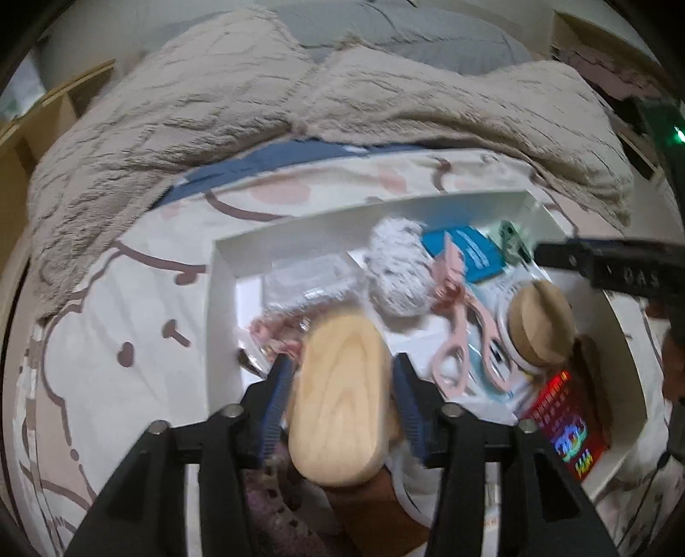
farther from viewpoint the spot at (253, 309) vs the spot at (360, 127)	the spot at (360, 127)
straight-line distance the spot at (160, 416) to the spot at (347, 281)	17.7 centimeters
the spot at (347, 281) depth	17.0 centimeters
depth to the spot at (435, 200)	20.6 centimeters
